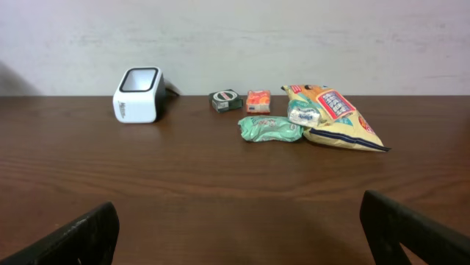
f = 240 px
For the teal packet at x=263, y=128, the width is 4.2 centimetres.
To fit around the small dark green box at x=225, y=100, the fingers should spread 6.3 centimetres.
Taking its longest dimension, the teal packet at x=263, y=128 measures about 10.5 centimetres.
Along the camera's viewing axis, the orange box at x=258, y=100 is 50.2 centimetres out.
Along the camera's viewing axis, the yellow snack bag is 37.4 centimetres out.
